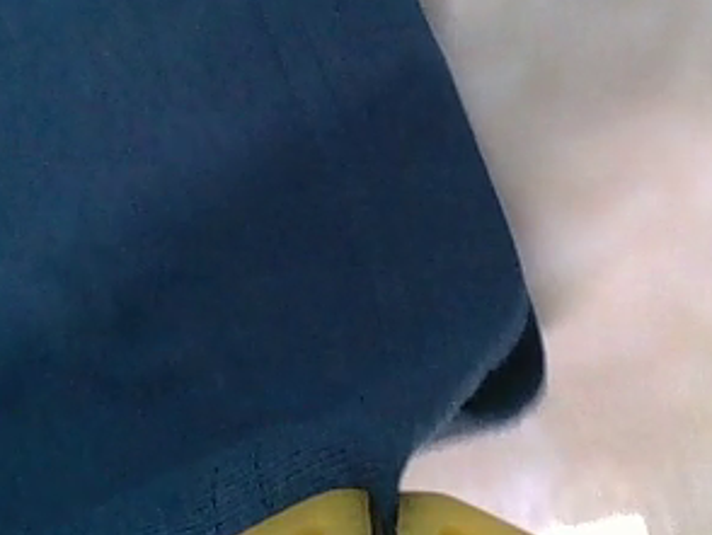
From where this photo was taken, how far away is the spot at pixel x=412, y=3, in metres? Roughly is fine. 0.15 m
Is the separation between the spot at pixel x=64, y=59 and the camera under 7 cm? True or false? false
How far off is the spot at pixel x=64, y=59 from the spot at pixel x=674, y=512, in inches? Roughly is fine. 5 in
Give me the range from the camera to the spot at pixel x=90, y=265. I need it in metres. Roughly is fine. 0.17 m
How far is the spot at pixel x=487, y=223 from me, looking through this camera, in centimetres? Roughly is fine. 16 cm
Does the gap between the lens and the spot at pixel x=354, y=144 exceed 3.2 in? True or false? true
